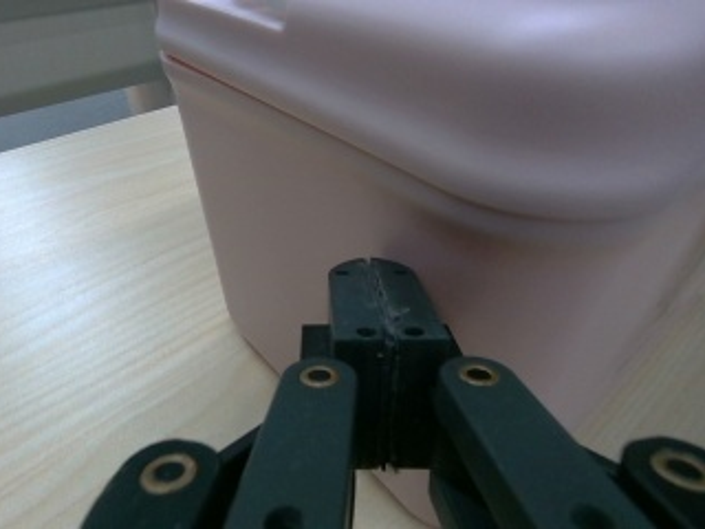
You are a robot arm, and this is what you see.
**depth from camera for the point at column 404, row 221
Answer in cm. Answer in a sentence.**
The point at column 404, row 221 has a depth from the camera of 9.6 cm.

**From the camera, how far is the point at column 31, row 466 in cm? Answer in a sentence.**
The depth of the point at column 31, row 466 is 17.4 cm.

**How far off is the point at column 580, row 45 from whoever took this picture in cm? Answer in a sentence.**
The depth at the point at column 580, row 45 is 6.7 cm.

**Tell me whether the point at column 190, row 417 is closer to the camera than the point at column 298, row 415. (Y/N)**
N

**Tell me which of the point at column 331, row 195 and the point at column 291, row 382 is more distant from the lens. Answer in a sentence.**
Comparing the point at column 331, row 195 with the point at column 291, row 382, the object at greater depth is the point at column 331, row 195.

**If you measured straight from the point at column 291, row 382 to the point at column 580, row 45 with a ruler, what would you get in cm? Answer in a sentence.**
The vector from the point at column 291, row 382 to the point at column 580, row 45 has a length of 6.1 cm.

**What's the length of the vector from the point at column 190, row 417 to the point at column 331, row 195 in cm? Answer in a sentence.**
The 3D distance between the point at column 190, row 417 and the point at column 331, row 195 comes to 12.8 cm.

